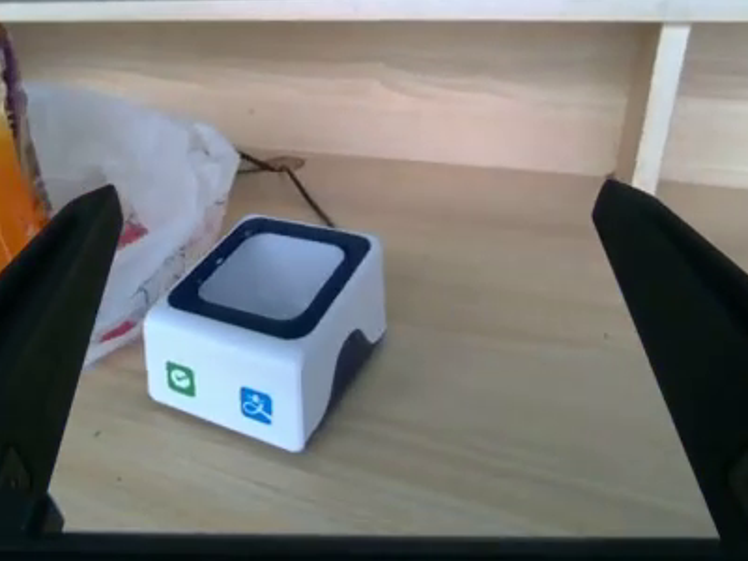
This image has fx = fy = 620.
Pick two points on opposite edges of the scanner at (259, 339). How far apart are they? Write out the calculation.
Actual span: about 12.6 cm
Edge pixels: (227, 427), (303, 224)
Span in pixels = sqrt((303 - 227)^2 + (427 - 224)^2) = 217 px
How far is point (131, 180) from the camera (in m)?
0.549
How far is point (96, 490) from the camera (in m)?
0.296
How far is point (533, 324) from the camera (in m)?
0.392
